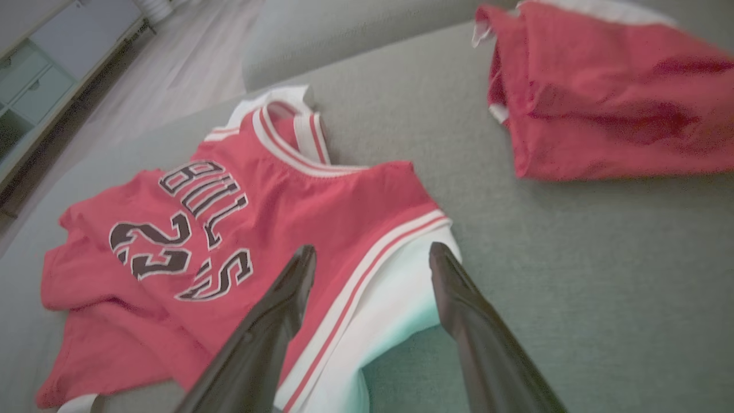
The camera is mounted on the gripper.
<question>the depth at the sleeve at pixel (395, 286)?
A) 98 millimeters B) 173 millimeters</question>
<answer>B) 173 millimeters</answer>
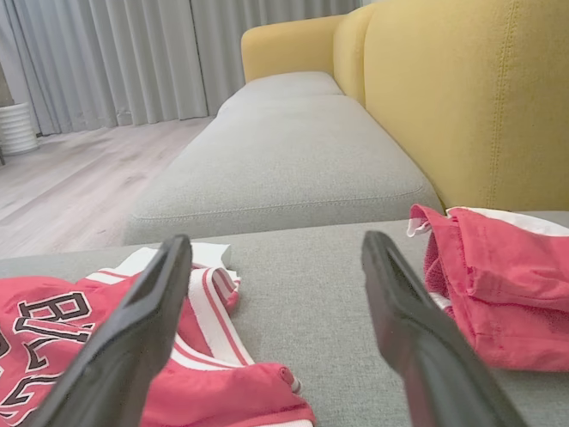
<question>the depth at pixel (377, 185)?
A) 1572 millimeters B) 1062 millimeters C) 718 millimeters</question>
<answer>C) 718 millimeters</answer>
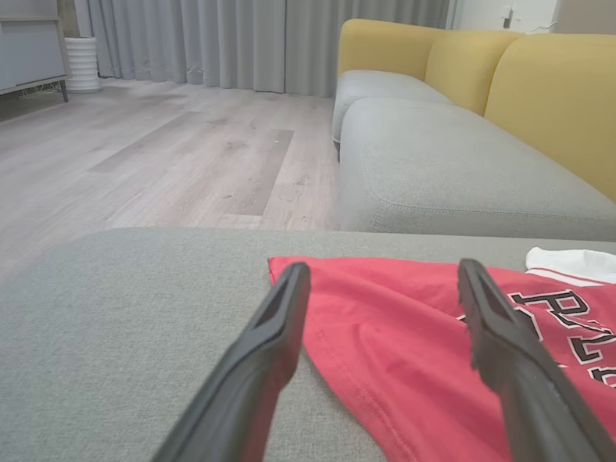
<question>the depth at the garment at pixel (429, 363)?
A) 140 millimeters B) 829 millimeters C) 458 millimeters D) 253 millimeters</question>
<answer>D) 253 millimeters</answer>
